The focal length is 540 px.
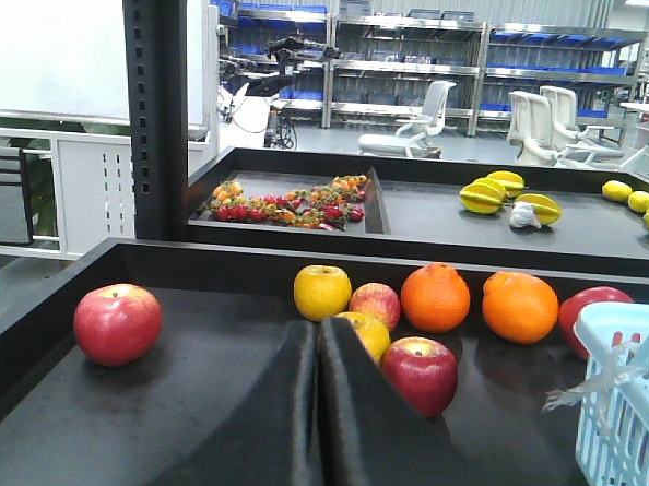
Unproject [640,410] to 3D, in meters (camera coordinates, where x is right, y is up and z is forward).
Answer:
(0.216, -0.114, 0.380)

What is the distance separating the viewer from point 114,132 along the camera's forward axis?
1.515 metres

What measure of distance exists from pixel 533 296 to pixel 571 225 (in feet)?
2.140

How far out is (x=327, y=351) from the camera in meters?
0.101

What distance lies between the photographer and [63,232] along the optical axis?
61.68 inches

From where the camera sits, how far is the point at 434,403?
563 mm

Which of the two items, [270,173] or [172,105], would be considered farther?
[270,173]

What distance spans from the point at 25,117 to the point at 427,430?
5.576 feet

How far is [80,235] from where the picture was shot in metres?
1.570

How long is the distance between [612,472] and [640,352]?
4.76 inches

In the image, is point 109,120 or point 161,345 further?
point 109,120

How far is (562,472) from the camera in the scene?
523 millimetres

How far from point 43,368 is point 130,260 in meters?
0.242

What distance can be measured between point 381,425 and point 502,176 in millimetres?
1477

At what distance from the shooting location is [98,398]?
577mm

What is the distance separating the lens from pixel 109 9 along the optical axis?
4.518 feet

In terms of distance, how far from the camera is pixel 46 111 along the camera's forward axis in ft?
4.884

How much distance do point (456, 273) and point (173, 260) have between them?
41.8 cm

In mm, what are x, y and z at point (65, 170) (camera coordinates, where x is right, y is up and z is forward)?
(-721, 201, 1505)

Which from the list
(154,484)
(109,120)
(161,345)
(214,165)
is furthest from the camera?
(109,120)

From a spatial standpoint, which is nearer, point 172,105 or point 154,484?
point 154,484

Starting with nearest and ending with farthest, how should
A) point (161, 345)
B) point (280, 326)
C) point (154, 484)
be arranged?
point (154, 484)
point (161, 345)
point (280, 326)

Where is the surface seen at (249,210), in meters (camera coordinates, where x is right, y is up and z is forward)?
(-0.160, 0.071, 1.167)
